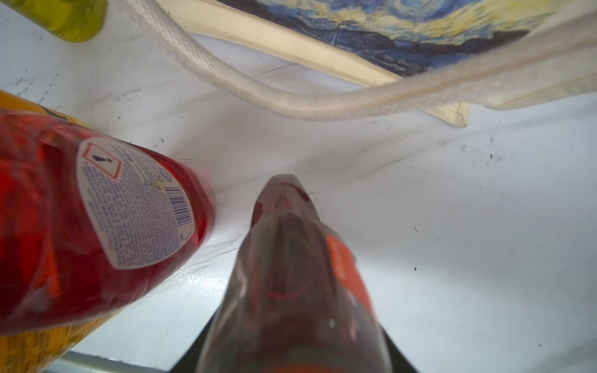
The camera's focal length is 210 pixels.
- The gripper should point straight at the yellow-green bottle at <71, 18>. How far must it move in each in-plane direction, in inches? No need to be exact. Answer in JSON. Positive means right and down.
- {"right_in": -8, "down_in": -5}
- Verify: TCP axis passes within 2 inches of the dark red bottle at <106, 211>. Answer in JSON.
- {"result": false}
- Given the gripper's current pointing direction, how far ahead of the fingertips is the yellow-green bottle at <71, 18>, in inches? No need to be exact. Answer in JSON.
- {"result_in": 7}
